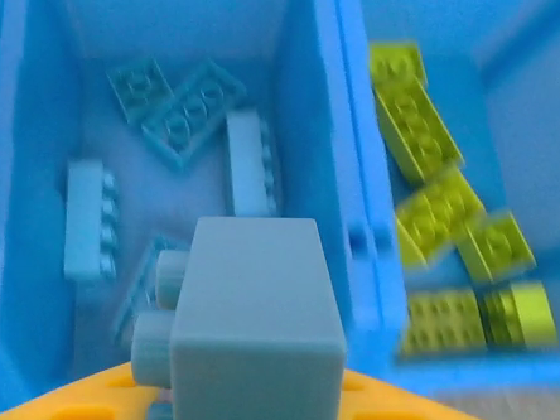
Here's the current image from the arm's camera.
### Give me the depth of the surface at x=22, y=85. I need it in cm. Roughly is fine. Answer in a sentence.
The distance between the lens and the surface at x=22, y=85 is 20 cm.

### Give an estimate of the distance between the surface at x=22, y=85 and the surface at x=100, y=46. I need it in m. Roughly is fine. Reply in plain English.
Straight-line distance, the surface at x=22, y=85 to the surface at x=100, y=46: 0.12 m.

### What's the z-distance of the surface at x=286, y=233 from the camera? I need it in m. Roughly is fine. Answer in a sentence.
The surface at x=286, y=233 appears at a camera distance of 0.08 m.

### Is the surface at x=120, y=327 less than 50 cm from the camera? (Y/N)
Y

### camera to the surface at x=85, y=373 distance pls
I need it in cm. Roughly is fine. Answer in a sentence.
The estimated depth of the surface at x=85, y=373 from the camera is 27 cm.

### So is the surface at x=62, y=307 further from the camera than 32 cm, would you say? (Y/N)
N

